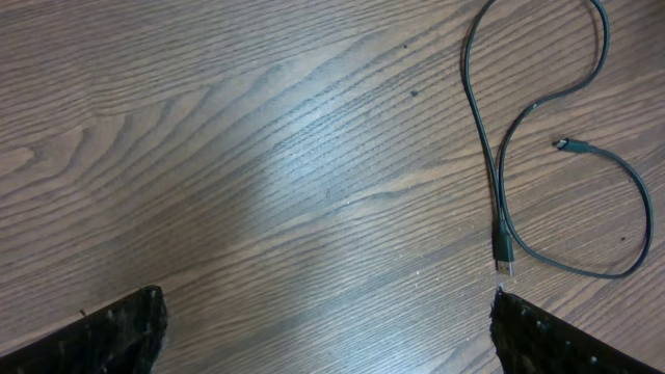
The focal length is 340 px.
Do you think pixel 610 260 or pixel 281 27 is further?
pixel 610 260

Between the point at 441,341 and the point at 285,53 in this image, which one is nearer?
the point at 285,53

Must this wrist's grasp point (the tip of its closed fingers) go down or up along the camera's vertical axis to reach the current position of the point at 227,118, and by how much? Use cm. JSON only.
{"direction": "up", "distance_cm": 8.7}

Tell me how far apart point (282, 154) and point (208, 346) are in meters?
0.161

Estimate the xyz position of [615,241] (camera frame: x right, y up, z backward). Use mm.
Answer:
(280, -53, -332)

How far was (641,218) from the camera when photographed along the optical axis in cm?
33.7

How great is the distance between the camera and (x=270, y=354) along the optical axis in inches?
10.68

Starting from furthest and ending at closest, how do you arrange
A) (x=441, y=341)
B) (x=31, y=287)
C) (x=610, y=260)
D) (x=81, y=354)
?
(x=610, y=260) → (x=441, y=341) → (x=31, y=287) → (x=81, y=354)

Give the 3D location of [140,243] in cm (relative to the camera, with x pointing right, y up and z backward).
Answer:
(-14.5, -4.2, -25.1)

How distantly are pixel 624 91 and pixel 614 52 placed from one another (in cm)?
4.0

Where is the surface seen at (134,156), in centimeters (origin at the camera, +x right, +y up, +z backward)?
(-14.8, 2.3, -24.9)

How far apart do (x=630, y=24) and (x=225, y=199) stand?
0.416 metres

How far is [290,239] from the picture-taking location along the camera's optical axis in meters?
0.272

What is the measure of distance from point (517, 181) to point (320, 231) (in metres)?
0.188

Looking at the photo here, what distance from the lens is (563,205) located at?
1.048ft

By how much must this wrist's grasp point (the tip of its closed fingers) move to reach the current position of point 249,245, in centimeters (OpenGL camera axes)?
(-6.6, -1.2, -17.1)

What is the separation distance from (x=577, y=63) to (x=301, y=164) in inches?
11.02

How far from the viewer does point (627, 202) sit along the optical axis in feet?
1.093

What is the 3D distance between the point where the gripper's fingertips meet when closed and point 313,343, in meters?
0.206

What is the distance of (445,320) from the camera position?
300mm

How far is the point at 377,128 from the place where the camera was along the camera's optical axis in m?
0.283

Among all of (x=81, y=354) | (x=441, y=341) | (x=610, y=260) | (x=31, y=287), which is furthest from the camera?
(x=610, y=260)

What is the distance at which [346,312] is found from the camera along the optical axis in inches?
11.12

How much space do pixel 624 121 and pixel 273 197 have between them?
34.9 centimetres

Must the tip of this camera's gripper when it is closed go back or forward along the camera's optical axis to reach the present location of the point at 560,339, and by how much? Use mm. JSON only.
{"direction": "back", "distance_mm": 27}

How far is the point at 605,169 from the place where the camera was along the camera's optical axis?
327mm

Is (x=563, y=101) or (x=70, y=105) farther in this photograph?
(x=563, y=101)
